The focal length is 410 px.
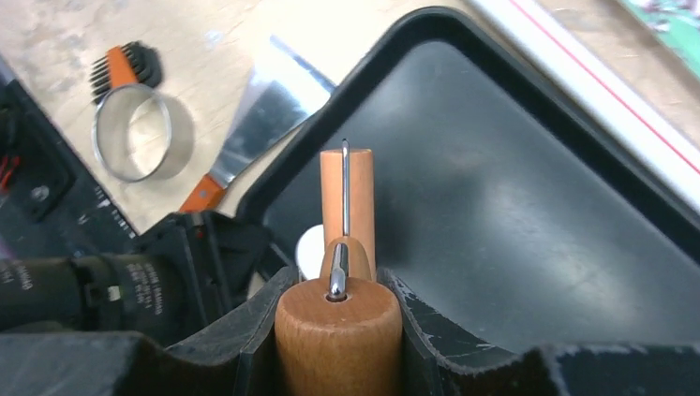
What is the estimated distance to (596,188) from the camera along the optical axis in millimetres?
275

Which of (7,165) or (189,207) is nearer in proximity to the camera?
(189,207)

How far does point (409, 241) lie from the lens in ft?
1.015

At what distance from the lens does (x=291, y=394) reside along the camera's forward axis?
8.9 cm

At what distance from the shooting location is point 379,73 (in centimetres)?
30.6

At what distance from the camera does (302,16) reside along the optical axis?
32.9 centimetres

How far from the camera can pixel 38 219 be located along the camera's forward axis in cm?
40.5

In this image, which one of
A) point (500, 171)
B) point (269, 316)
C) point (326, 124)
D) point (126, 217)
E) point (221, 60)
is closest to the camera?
point (269, 316)

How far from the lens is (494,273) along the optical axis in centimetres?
29.3

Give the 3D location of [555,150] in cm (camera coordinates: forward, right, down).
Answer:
(28.1, 14.1, -3.3)

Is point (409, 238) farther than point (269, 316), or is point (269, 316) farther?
point (409, 238)

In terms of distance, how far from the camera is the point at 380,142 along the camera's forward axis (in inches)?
12.32

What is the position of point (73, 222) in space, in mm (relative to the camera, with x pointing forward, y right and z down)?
(398, -275, 24)

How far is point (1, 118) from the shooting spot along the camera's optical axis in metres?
0.388

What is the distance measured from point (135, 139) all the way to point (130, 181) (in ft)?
0.192

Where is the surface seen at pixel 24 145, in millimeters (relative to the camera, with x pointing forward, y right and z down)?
(402, -327, -53)

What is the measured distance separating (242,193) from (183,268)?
0.403ft

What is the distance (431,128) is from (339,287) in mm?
225

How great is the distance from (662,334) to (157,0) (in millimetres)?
476

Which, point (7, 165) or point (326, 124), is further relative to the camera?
point (7, 165)

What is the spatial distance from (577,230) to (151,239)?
284mm

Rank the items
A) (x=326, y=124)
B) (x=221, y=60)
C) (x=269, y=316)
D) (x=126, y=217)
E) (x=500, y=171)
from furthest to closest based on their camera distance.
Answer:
1. (x=126, y=217)
2. (x=221, y=60)
3. (x=326, y=124)
4. (x=500, y=171)
5. (x=269, y=316)

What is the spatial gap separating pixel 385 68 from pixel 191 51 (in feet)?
0.580
